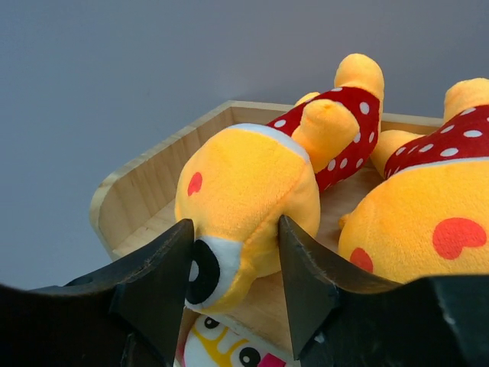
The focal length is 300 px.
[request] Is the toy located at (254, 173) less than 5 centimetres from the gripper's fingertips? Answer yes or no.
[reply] Yes.
